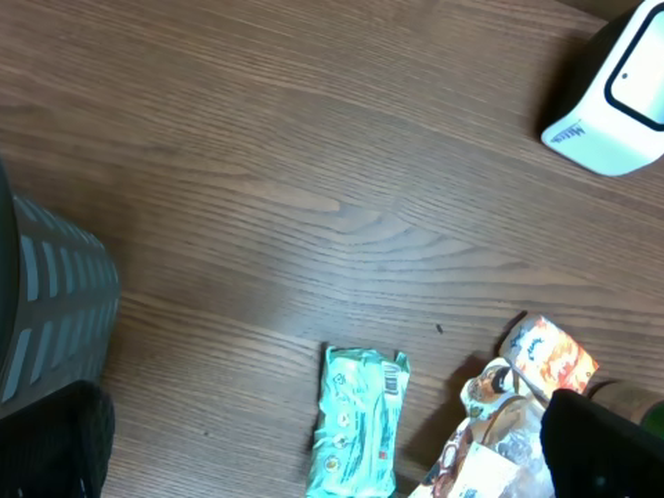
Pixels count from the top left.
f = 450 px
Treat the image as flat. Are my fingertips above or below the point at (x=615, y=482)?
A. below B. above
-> B
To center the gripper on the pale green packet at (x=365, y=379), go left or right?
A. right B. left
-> A
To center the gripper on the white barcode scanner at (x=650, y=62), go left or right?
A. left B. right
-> B
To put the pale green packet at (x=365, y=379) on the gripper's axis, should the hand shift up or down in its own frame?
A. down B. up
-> A
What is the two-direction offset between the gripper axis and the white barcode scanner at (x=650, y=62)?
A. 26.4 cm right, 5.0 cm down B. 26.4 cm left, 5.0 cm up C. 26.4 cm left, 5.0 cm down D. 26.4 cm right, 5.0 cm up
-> D
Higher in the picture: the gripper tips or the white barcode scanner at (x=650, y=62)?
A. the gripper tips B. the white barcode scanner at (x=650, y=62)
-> B
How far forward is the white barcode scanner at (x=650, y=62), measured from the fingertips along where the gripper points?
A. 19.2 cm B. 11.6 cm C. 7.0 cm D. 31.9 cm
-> D
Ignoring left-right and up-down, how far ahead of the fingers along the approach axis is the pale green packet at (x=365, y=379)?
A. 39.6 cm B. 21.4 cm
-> B
